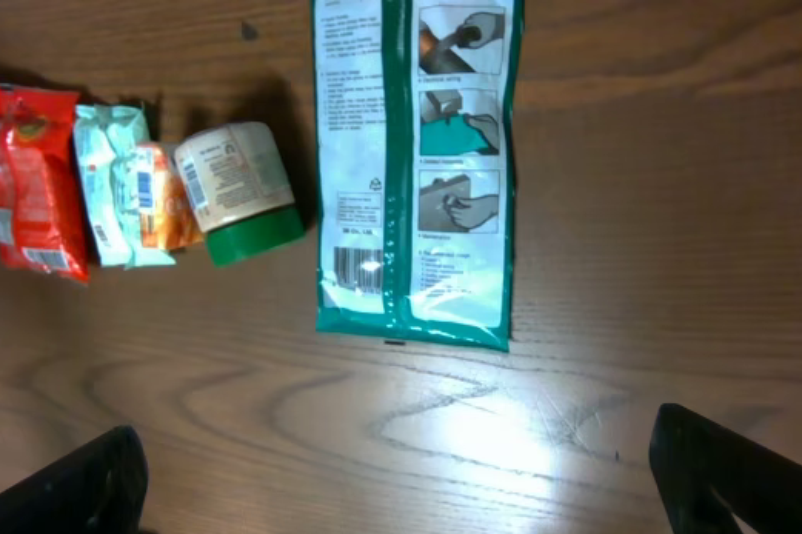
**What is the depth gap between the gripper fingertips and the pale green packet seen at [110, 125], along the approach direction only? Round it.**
The pale green packet seen at [110, 125]: 32 cm.

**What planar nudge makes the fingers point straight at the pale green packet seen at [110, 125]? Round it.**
You'd go 21 cm left and 2 cm up.

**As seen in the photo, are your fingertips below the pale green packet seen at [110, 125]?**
Yes.

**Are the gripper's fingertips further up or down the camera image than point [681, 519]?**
The gripper's fingertips are further up in the camera image.

